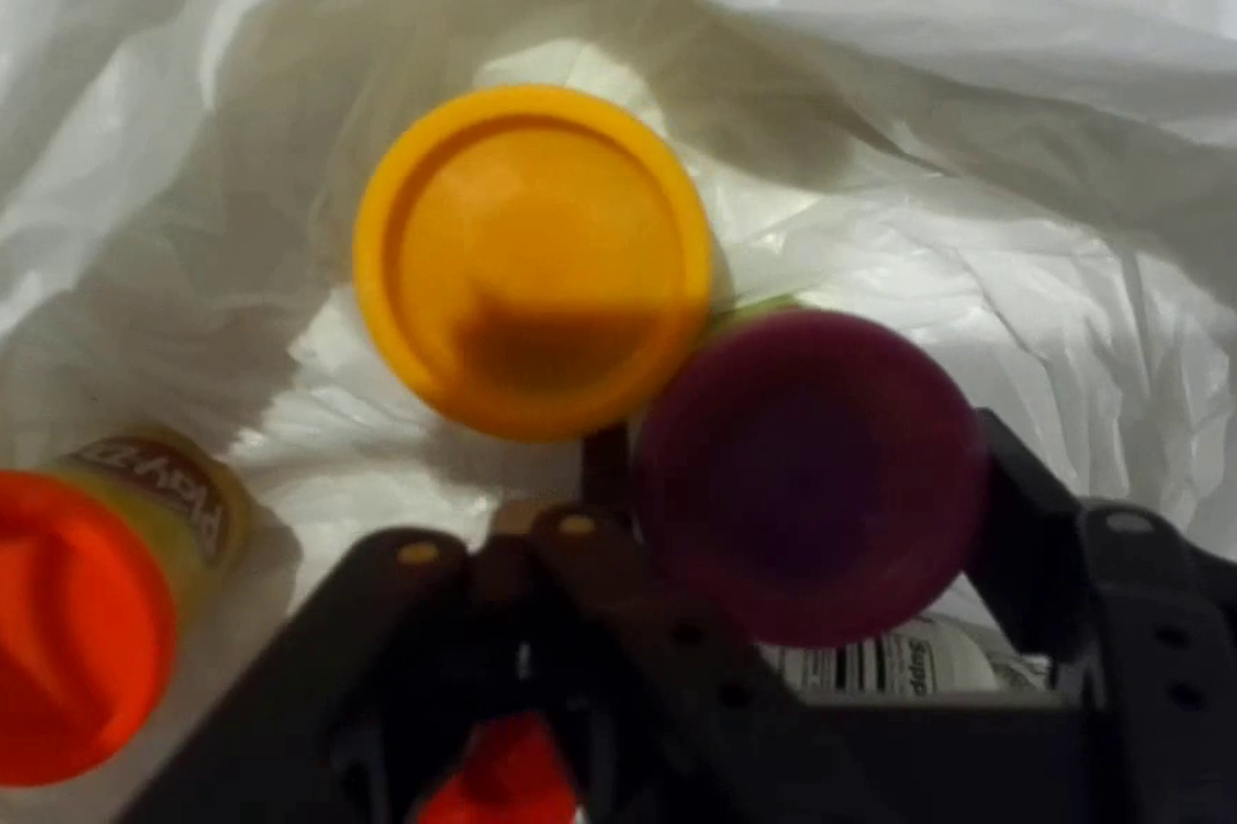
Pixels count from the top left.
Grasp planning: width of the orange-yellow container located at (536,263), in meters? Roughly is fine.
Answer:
0.05 m
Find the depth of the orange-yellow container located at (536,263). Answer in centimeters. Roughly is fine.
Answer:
15 cm
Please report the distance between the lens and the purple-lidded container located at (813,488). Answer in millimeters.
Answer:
148 mm
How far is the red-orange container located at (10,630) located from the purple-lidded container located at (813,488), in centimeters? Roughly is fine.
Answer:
13 cm
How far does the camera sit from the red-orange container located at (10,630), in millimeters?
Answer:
164 mm
